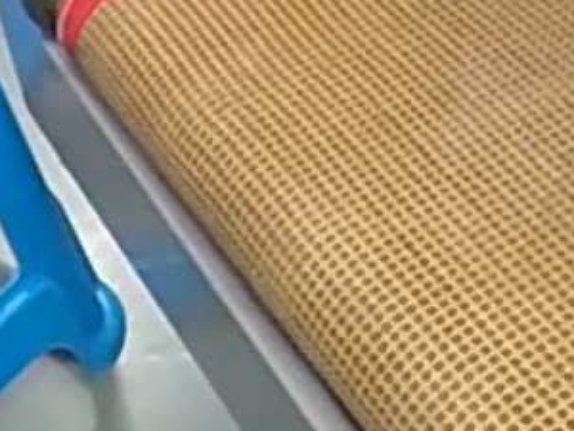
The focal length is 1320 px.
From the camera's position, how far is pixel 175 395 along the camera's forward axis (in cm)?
117.8

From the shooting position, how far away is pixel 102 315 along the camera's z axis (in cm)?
119.1

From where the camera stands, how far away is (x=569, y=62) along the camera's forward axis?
0.56 metres

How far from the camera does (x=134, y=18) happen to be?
606mm

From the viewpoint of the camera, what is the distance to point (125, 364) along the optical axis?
1.18m

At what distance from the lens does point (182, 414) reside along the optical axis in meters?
1.18

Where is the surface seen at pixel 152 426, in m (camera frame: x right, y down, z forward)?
(-0.118, 0.185, 1.187)

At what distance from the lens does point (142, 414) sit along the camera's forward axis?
1.19m

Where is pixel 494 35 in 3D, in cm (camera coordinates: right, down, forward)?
(9.2, -8.0, 58.1)

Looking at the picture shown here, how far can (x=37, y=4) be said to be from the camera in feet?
2.09

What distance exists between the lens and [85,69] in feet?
2.02

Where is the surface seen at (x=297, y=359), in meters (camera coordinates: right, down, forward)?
(0.004, 0.056, 0.524)
